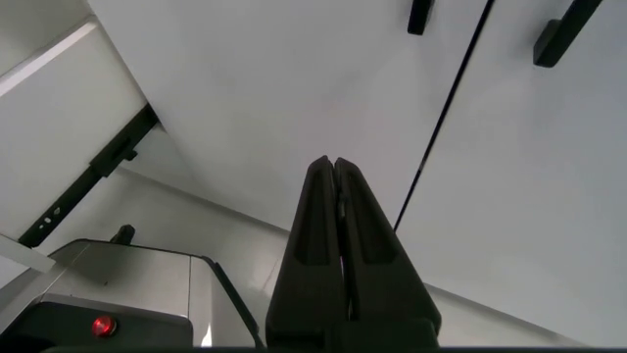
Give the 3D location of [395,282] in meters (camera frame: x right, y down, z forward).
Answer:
(0.019, 0.024, 0.072)

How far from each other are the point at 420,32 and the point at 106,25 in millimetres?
331

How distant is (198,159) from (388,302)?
1.573 ft

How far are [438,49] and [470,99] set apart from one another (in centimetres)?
4.6

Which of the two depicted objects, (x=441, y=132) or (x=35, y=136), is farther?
(x=35, y=136)

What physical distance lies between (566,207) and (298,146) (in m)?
0.257

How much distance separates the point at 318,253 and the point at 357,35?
0.191 metres

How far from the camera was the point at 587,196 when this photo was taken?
0.253 meters

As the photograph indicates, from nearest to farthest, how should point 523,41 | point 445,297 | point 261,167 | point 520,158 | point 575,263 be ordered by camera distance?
1. point 523,41
2. point 520,158
3. point 575,263
4. point 261,167
5. point 445,297

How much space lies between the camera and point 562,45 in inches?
6.58

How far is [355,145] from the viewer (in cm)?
32.0

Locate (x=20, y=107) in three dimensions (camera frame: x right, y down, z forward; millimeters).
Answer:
(-298, -70, 324)

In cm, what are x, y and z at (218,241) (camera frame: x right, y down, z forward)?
(-20.3, 14.3, 69.6)

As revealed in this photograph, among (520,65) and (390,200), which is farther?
(390,200)

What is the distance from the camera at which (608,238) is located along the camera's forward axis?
280mm

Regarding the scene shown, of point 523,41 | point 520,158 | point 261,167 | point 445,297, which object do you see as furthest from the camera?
point 445,297

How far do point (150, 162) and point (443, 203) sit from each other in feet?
1.722

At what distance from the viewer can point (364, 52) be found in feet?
0.769

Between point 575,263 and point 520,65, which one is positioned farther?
point 575,263

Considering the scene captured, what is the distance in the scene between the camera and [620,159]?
21.7 centimetres

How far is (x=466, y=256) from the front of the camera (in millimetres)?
398

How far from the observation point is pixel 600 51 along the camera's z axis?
174 millimetres

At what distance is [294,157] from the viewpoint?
0.382 m
